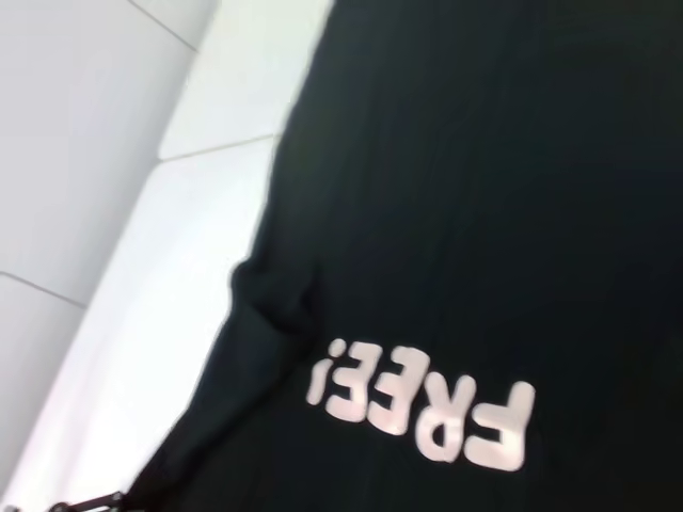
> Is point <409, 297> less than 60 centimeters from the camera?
yes
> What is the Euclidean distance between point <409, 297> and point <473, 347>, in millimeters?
68 millimeters
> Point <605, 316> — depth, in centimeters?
33.1 centimeters
